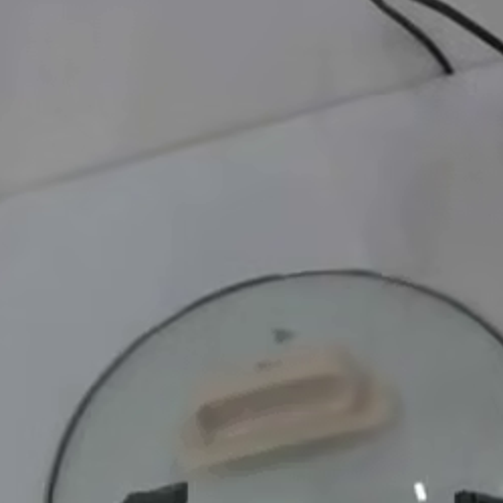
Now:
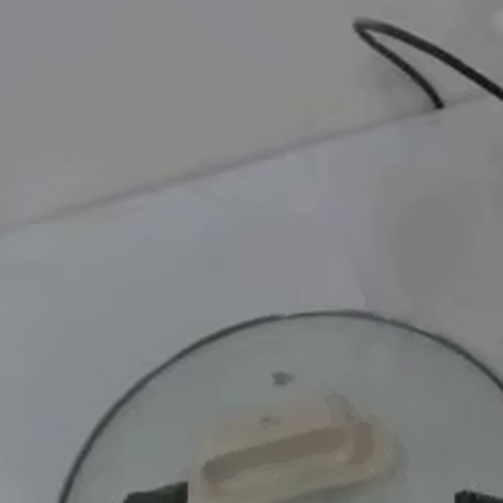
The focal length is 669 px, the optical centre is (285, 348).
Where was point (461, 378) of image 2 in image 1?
[463, 334]
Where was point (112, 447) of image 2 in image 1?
[110, 400]
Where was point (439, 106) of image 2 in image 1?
[449, 71]
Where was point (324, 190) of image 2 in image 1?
[329, 153]
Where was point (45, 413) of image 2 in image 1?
[45, 368]
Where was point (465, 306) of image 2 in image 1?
[469, 265]
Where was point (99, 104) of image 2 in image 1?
[104, 63]
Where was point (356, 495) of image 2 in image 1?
[353, 447]
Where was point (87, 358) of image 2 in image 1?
[88, 315]
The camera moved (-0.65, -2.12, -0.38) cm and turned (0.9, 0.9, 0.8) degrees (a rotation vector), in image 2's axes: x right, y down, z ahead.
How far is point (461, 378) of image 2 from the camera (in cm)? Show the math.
Match in image 1: (463, 334)
Lens distortion: small
With the camera's turn undone = (463, 334) rotated by (-0.9, -0.9, -0.8) degrees = (452, 342)
Disparity in y = 342 - 378 = -36 px
Pixels from centre = 342 - 348 = -6 px
Depth = (focal length * move down - pixels from centre * move ahead) / disparity = (669 * (-2.12) - (-6) * (-0.38)) / (-36) = (-1418.28 - 2.28) / (-36) = -1420.56 / (-36) = 39.5 cm
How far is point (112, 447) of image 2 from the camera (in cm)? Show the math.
Match in image 1: (110, 400)
Lens distortion: small
With the camera's turn undone = (110, 400) rotated by (-0.9, -0.9, -0.8) degrees = (99, 413)
Disparity in y = 413 - 447 = -34 px
Pixels from centre = 413 - 348 = 65 px
Depth = (focal length * move down - pixels from centre * move ahead) / disparity = (669 * (-2.12) - 65 * (-0.38)) / (-34) = (-1418.28 - (-24.7)) / (-34) = -1393.58 / (-34) = 41.0 cm
